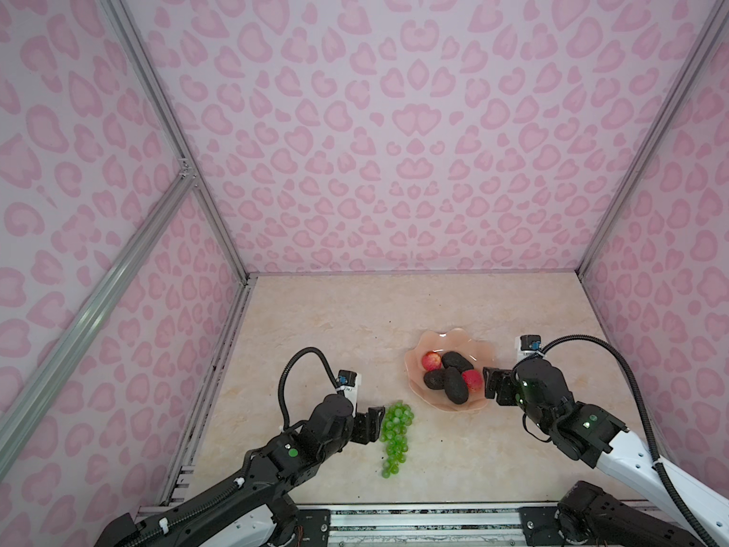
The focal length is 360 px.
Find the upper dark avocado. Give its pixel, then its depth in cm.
(434, 379), 91.6 cm
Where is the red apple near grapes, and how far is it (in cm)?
(431, 360), 94.6 cm
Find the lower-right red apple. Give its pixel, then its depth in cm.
(474, 381), 90.0 cm
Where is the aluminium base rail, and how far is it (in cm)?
(503, 528), 75.8 cm
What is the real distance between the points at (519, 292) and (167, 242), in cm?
103.6
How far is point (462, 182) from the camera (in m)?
1.020
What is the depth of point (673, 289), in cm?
88.7
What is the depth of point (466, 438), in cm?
87.4
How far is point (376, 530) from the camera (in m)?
0.759
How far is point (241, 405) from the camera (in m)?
0.945
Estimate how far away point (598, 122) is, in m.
0.891
